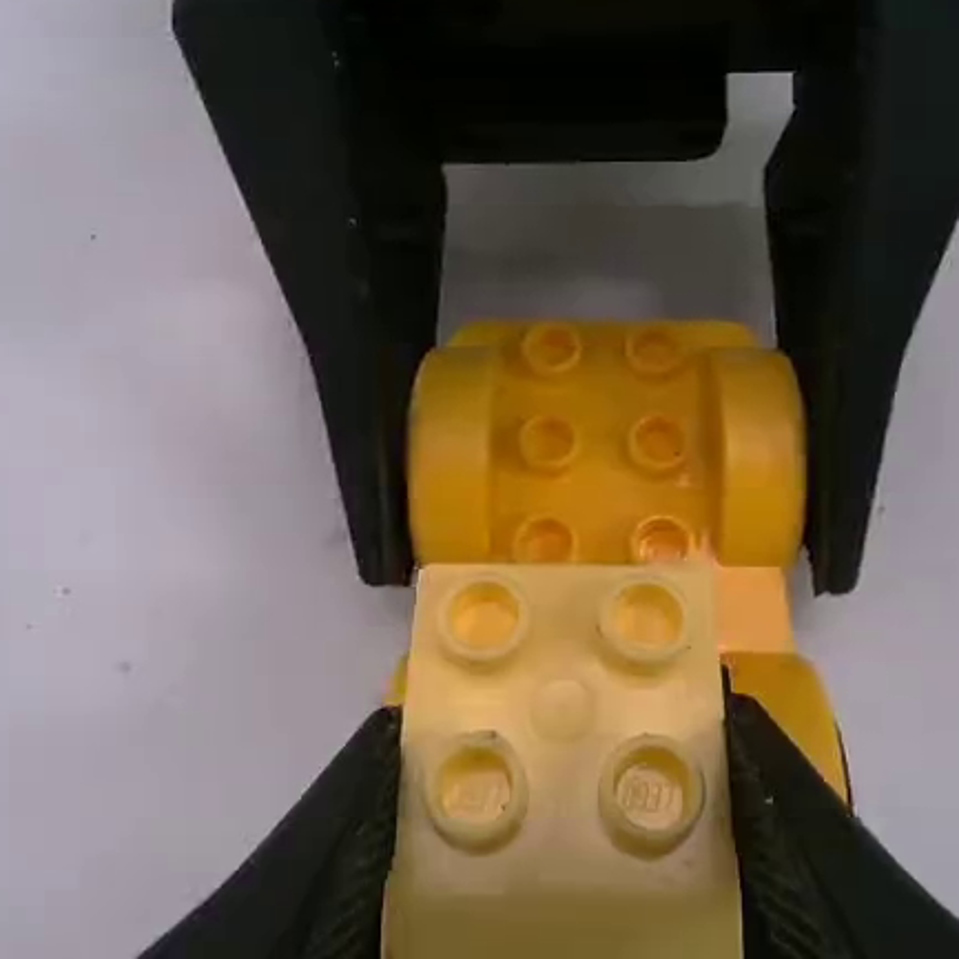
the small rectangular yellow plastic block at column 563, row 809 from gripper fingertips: 0.5 in
